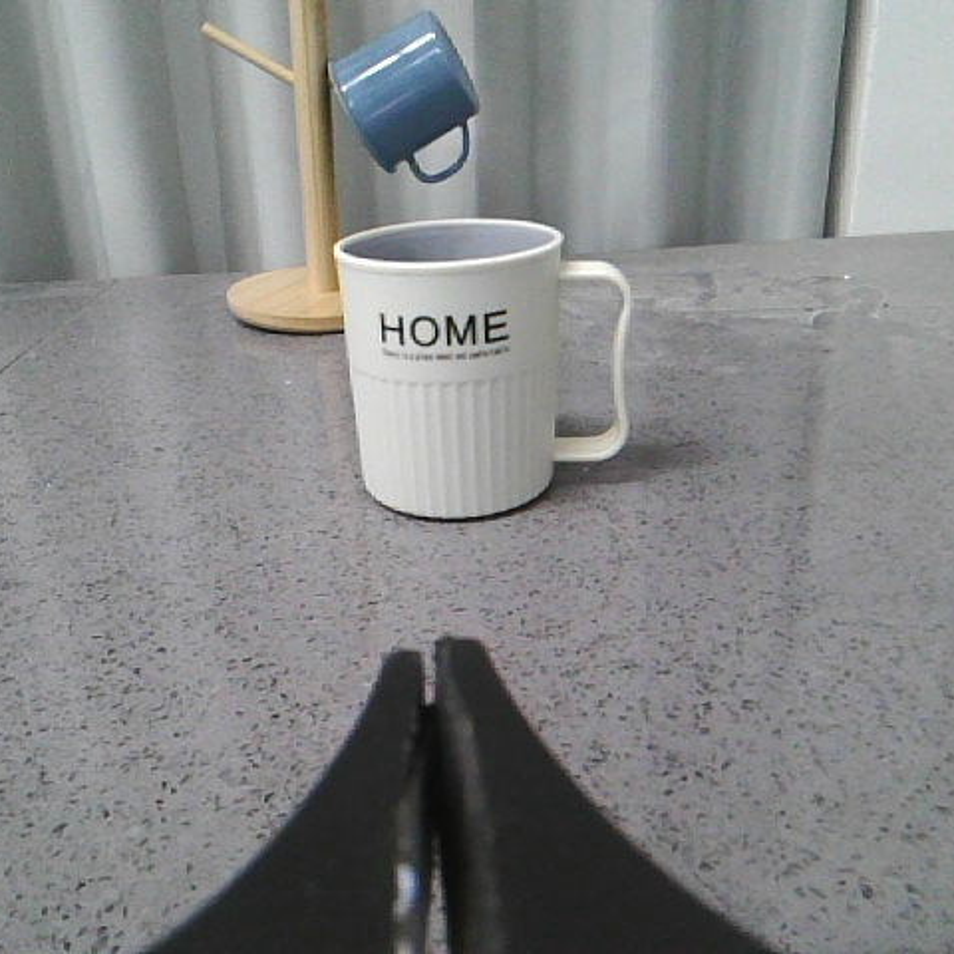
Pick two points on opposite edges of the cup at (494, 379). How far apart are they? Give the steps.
Real span ≈ 11.8 cm
Edge pixels: (476, 219), (510, 507)
Apparent span = √((510 − 476)² + (507 − 219)²) = 290 px
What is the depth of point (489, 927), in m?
0.06
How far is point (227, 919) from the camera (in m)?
0.06
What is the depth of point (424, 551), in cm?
34.4
